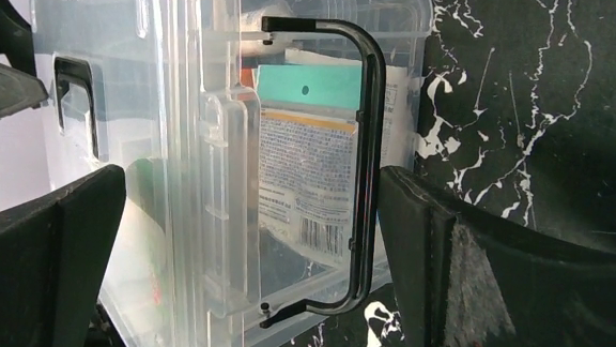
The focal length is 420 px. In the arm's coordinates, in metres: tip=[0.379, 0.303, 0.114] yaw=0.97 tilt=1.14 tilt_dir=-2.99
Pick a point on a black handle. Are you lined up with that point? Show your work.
Black handle: pixel (370, 115)
Where the gripper would land if it went straight down: (251, 172)
Gap right in the image ≈ 0.033 m
Gap up in the image ≈ 0.023 m
Image right, in the arm's axes = (cos(yaw), sin(yaw)) = (cos(0.97), sin(0.97)) = (0.565, 0.825)
Image up, in the arm's axes = (-sin(yaw), cos(yaw)) = (-0.825, 0.565)
Move = gap right × image right + gap up × image up = 0.033 × (0.565, 0.825) + 0.023 × (-0.825, 0.565) = (0.000, 0.040) m
Goal = tip + move = (0.379, 0.303) + (0.000, 0.040) = (0.379, 0.343) m
Distance to move = √(0.000² + 0.040²) = 0.040 m
Lined up (within 0.02 m)? 0.040 ≥ 0.02, so no
